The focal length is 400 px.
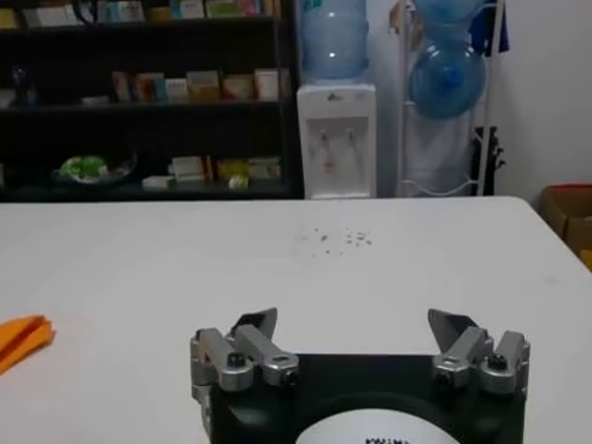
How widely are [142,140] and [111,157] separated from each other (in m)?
0.20

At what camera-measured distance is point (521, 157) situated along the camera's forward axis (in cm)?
180.4

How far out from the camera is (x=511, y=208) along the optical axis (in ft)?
2.05

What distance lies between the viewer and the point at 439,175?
1891mm

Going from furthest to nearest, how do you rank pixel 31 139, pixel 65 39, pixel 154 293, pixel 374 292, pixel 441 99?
pixel 31 139 > pixel 65 39 > pixel 441 99 > pixel 154 293 > pixel 374 292

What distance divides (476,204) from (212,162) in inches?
61.49

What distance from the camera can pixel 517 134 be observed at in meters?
1.76

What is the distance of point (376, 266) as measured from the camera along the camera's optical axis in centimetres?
51.3

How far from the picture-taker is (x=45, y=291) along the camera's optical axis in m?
0.54

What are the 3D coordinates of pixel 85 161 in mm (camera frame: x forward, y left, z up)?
(1927, 961, 278)

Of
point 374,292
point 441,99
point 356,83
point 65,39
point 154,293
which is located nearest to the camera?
point 374,292

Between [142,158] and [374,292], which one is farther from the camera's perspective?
[142,158]

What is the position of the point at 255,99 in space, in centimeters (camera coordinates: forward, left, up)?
(165.8, 16.3, 49.9)

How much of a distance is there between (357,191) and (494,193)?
2.548ft

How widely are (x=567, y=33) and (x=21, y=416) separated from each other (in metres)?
2.05

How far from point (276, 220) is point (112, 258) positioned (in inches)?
9.83

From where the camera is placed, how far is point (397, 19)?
56.35 inches

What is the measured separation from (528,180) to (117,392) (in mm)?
1992

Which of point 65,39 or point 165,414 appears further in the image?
point 65,39

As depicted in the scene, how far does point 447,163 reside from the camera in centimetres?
187.1

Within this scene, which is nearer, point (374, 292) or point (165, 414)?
point (165, 414)

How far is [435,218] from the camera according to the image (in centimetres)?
61.9

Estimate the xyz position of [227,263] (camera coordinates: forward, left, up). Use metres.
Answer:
(0.560, 0.093, -0.057)
